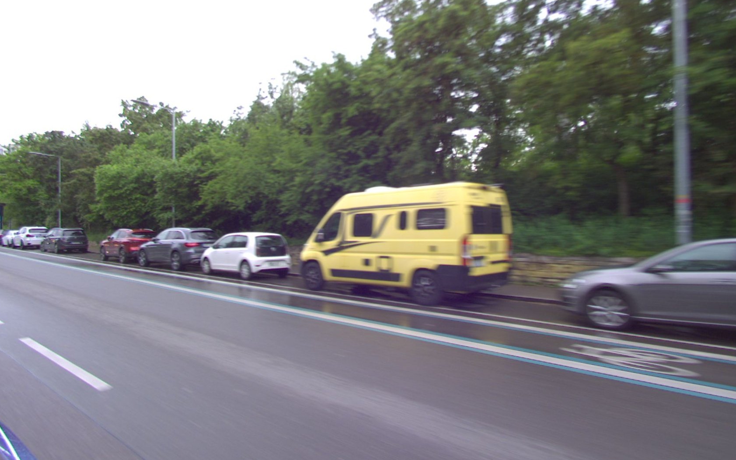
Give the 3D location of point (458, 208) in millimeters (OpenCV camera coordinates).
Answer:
(1762, -409, 8521)

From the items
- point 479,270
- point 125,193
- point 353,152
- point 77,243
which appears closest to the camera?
point 479,270

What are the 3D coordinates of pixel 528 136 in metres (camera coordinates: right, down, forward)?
(6.84, -3.89, 18.89)

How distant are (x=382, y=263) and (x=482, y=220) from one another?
231 centimetres

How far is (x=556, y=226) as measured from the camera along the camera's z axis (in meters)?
12.4

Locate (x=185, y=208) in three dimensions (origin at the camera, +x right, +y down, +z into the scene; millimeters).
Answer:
(-9502, -1103, 22336)

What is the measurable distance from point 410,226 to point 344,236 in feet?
6.30

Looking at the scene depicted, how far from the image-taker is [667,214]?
35.0 feet

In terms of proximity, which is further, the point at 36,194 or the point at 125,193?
the point at 36,194

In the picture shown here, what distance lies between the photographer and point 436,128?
41.3 ft

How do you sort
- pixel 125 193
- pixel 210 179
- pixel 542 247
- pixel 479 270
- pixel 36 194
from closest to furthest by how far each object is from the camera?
pixel 479 270
pixel 542 247
pixel 210 179
pixel 125 193
pixel 36 194

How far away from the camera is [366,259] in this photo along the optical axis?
9.97 m

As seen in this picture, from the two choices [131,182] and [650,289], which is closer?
[650,289]

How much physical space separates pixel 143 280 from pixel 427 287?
9480 millimetres

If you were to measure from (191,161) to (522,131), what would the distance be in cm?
1624

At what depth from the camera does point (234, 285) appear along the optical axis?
41.1 feet

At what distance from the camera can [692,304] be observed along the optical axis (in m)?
6.28

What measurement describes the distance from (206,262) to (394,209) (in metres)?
8.58

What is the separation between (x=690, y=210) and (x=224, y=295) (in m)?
12.9

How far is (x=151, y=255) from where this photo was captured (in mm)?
17906

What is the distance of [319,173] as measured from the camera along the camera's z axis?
50.1ft

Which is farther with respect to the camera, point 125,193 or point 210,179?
point 125,193

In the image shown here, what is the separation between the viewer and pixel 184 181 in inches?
828
